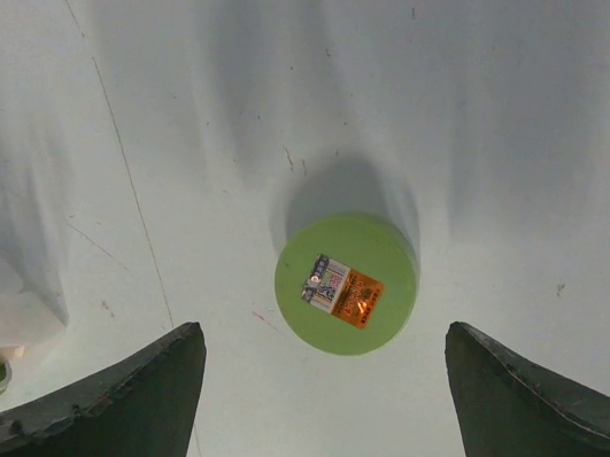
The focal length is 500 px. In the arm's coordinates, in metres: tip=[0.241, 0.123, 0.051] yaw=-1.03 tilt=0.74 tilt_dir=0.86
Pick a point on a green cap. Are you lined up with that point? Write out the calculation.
Green cap: pixel (347, 284)
Spot straight below the gripper: (343, 315)
Error right in the image ≈ 0.002 m
Error up in the image ≈ 0.011 m
Image right, in the arm's axes = (cos(yaw), sin(yaw)) = (cos(-1.03), sin(-1.03)) = (0.515, -0.857)
Image up, in the arm's axes = (-sin(yaw), cos(yaw)) = (0.857, 0.515)
Move = error right × image right + error up × image up = 0.002 × (0.515, -0.857) + 0.011 × (0.857, 0.515) = (0.010, 0.004) m
Goal = tip + move = (0.241, 0.123) + (0.010, 0.004) = (0.251, 0.127) m
Distance to move = √(0.010² + 0.004²) = 0.011 m
Lined up (within 0.02 m)? 0.011 < 0.02, so yes
